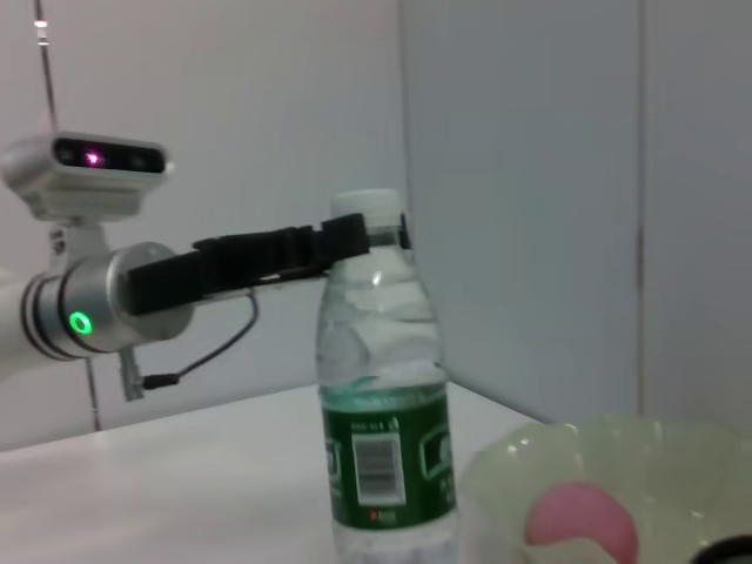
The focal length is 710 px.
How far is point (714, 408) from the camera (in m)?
0.526
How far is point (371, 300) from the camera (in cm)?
34.8
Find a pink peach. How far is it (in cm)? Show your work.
Pixel: (582, 526)
Edges: (532, 508), (636, 530)
Size in the image = sqrt((636 - 532)**2 + (530 - 508)**2) = 106 px
True size ~ 6.2 cm
Distance from the camera = focal length * true size / size in the image = 710 * 6.2 / 106 = 41.5 cm
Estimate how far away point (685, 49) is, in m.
0.500
